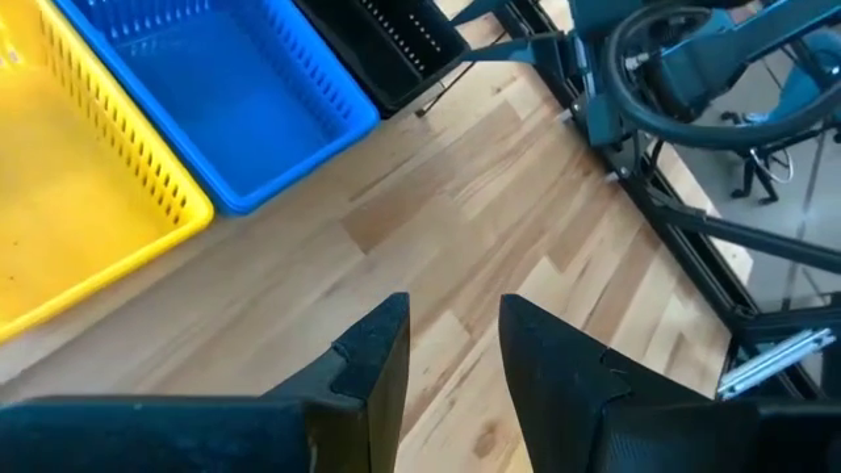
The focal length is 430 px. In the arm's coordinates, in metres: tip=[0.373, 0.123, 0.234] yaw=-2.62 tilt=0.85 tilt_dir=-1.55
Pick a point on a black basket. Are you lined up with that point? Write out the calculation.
Black basket: at (398, 45)
Where the gripper would land if it went straight down: (273, 373)
Error right in the image: about 0.058 m
Error up in the image: about 0.277 m
Image right, in the arm's axes = (cos(yaw), sin(yaw)) = (cos(-2.62), sin(-2.62)) = (-0.867, -0.498)
Image up, in the arm's axes = (-sin(yaw), cos(yaw)) = (0.498, -0.867)
Move = error right * image right + error up * image up = 0.058 * (-0.867, -0.498) + 0.277 * (0.498, -0.867) = (0.088, -0.269) m
Goal = tip + move = (0.373, 0.123) + (0.088, -0.269) = (0.461, -0.146) m
Distance to move = sqrt(0.088^2 + (-0.269)^2) = 0.283 m
Lined up (within 0.02 m)? 0.283 >= 0.02, so no
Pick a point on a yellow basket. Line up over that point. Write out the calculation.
Yellow basket: at (103, 201)
Where the gripper would land if it went straight down: (273, 373)
Error right in the image: about -0.121 m
Error up in the image: about 0.091 m
Image right, in the arm's axes = (cos(yaw), sin(yaw)) = (cos(-2.62), sin(-2.62)) = (-0.867, -0.498)
Image up, in the arm's axes = (-sin(yaw), cos(yaw)) = (0.498, -0.867)
Move = error right * image right + error up * image up = -0.121 * (-0.867, -0.498) + 0.091 * (0.498, -0.867) = (0.150, -0.019) m
Goal = tip + move = (0.373, 0.123) + (0.150, -0.019) = (0.523, 0.104) m
Distance to move = sqrt(0.150^2 + (-0.019)^2) = 0.151 m
Already lined up (within 0.02 m)? 0.151 >= 0.02, so no
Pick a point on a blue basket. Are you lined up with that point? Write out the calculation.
Blue basket: at (231, 74)
Where the gripper would land if it went straight down: (273, 373)
Error right in the image: about -0.067 m
Error up in the image: about 0.208 m
Image right, in the arm's axes = (cos(yaw), sin(yaw)) = (cos(-2.62), sin(-2.62)) = (-0.867, -0.498)
Image up, in the arm's axes = (-sin(yaw), cos(yaw)) = (0.498, -0.867)
Move = error right * image right + error up * image up = -0.067 * (-0.867, -0.498) + 0.208 * (0.498, -0.867) = (0.162, -0.147) m
Goal = tip + move = (0.373, 0.123) + (0.162, -0.147) = (0.535, -0.024) m
Distance to move = sqrt(0.162^2 + (-0.147)^2) = 0.219 m
Lined up (within 0.02 m)? 0.219 >= 0.02, so no
